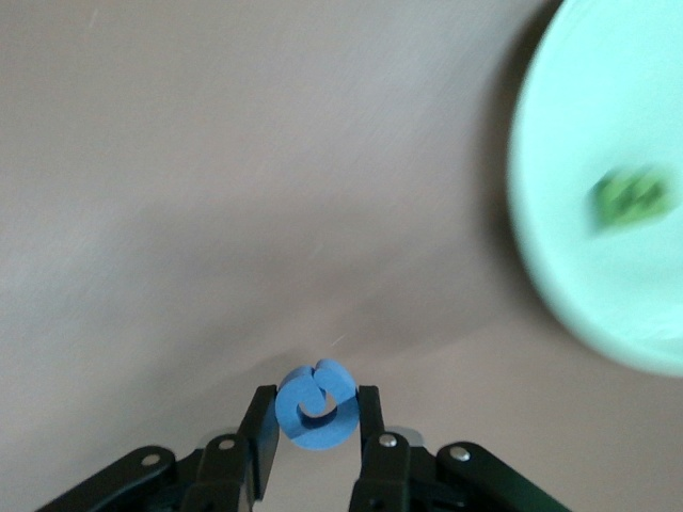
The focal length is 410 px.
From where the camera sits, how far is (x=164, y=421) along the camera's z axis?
205mm

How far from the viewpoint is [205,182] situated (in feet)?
0.600

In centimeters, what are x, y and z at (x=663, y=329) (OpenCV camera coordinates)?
(15.5, 3.5, 19.9)

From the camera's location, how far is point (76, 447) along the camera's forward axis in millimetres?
206

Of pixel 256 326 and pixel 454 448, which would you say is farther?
pixel 256 326

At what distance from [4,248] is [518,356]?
24.8 centimetres

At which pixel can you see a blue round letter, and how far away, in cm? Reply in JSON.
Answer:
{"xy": [316, 404], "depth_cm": 14.8}

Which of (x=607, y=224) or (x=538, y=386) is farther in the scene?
(x=538, y=386)

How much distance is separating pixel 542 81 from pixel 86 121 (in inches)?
7.69

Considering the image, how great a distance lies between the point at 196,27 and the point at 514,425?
24.3 centimetres

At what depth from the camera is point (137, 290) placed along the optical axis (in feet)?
0.626

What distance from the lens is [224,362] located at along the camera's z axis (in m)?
0.201

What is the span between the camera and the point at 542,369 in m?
0.210

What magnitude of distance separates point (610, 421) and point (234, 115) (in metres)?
0.246

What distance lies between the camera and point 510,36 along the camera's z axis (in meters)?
0.177

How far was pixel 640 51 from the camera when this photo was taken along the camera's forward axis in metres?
0.178

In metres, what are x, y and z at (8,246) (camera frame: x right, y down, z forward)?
(-0.151, -0.005, 0.184)

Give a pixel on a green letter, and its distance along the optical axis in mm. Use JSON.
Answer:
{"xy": [633, 197], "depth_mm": 187}

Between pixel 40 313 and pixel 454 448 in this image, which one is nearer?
pixel 454 448
